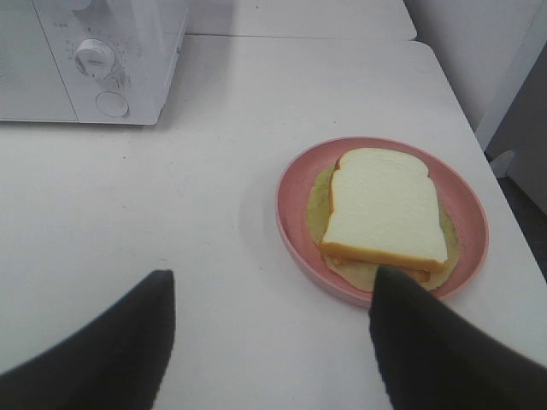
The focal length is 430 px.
[request] How far does the round pink plate seen at (291, 224) sit from the sandwich seen at (385, 206)? Use centimeters. A rough figure will do. Just the number.
[reply] 9
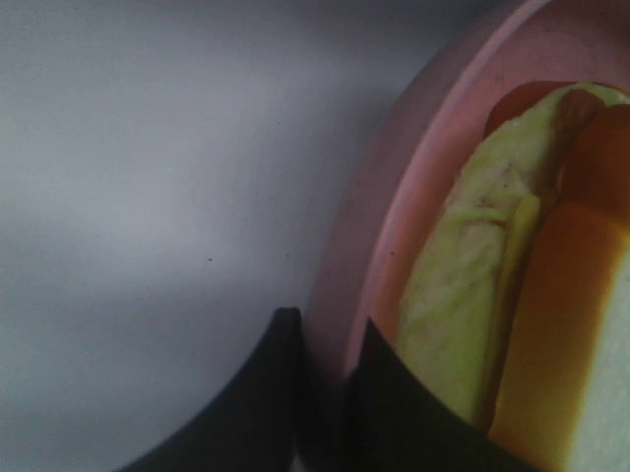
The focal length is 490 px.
[request] How far does the pink plate seen at (395, 197) sit from the spot at pixel (572, 122)? Use centimeters. A rough figure will do. Just the number.
[reply] 7
